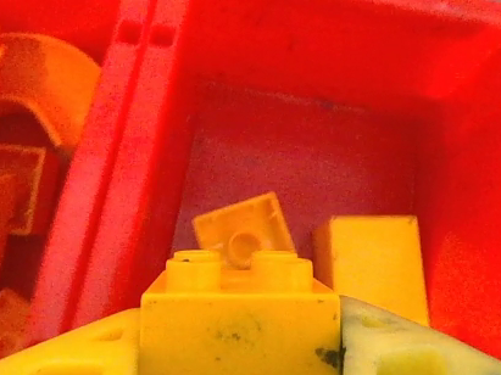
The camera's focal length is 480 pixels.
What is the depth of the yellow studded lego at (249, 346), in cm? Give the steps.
Actual size: about 3.0 cm
Edge pixels: (140, 346), (339, 346)
Size in pixels = 339 - 140 = 199 px
Distance from the camera = focal length * actual size / size in pixels = 480 * 3.0 / 199 = 7.2 cm
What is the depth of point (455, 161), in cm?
17.2
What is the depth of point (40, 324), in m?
0.113
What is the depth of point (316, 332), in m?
0.074
